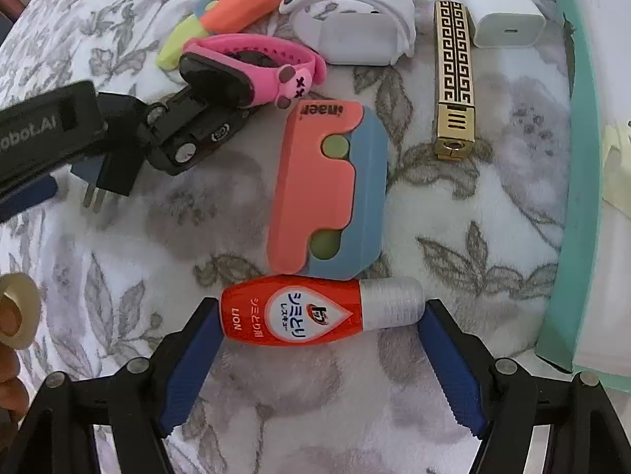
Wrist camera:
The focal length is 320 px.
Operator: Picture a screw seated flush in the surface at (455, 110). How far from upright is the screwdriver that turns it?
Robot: 3 degrees.
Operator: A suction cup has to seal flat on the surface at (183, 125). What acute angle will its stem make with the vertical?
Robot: 17 degrees.
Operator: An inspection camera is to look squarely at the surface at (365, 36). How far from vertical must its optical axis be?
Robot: 1 degree.
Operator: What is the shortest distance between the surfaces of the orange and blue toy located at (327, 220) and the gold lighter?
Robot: 0.020m.
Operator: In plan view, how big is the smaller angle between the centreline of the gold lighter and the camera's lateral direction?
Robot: 81 degrees.
